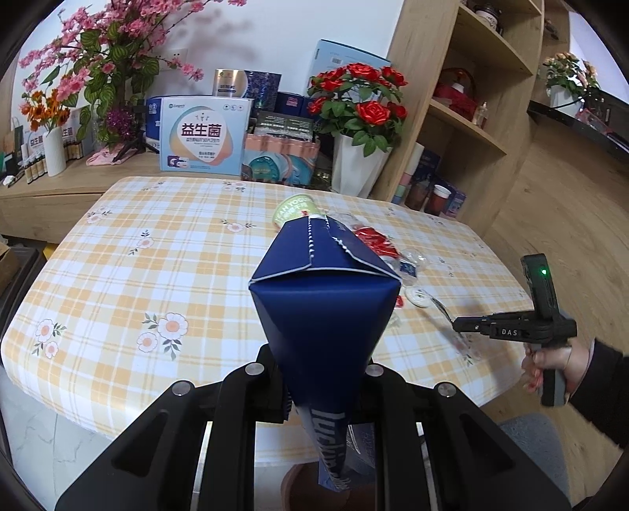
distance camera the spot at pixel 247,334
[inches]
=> It's about 10.7 inches away.
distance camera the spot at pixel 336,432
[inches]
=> It's about 2.7 inches away.
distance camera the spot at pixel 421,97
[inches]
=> It's about 20.1 inches away.
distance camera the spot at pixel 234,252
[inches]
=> It's about 14.9 inches away.
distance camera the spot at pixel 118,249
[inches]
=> It's about 12.2 inches away.
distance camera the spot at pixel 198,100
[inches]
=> It's about 19.9 inches away.
